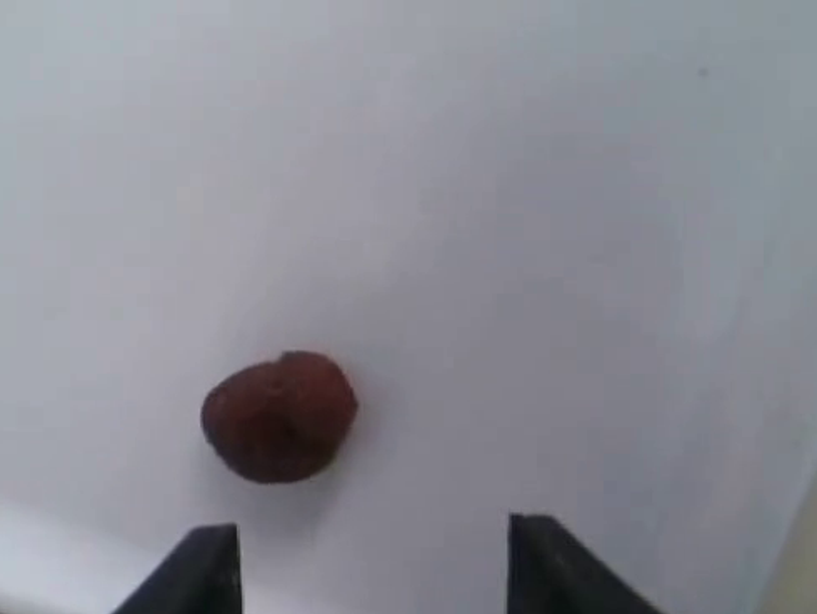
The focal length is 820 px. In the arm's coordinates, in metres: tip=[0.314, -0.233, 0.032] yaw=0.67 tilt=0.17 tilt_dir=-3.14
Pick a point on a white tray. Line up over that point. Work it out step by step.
White tray: at (581, 251)
Going straight down, the gripper lands at: (399, 466)
Offset right in the image: about 0.033 m
Offset up in the image: about 0.043 m
Image right, in the arm's axes = (cos(yaw), sin(yaw)) = (cos(0.67), sin(0.67)) = (0.784, 0.621)
Image up, in the arm's axes = (-sin(yaw), cos(yaw)) = (-0.621, 0.784)
Move = offset right * image right + offset up * image up = 0.033 * (0.784, 0.621) + 0.043 * (-0.621, 0.784) = (-0.001, 0.054) m
Goal = tip + move = (0.314, -0.233) + (-0.001, 0.054) = (0.313, -0.179) m
Distance to move = sqrt((-0.001)^2 + 0.054^2) = 0.054 m
Already lined up (within 0.02 m)? 0.054 >= 0.02, so no
